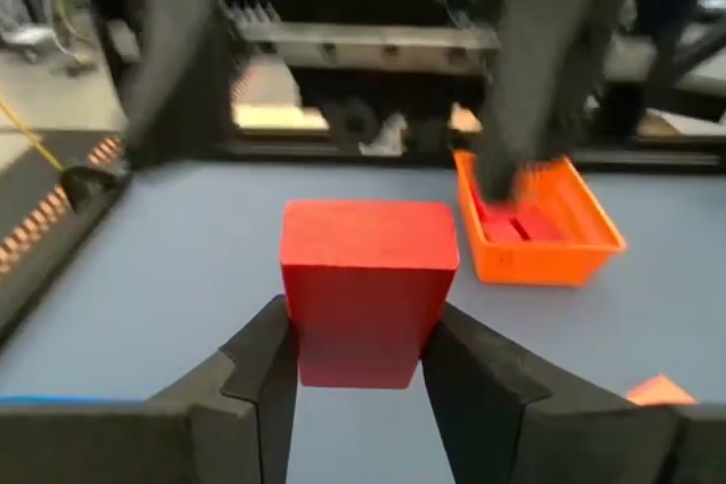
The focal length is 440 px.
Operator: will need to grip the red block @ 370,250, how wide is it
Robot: Looks like 1.2 in.
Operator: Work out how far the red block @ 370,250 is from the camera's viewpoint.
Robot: The red block @ 370,250 sits about 3.2 in away.
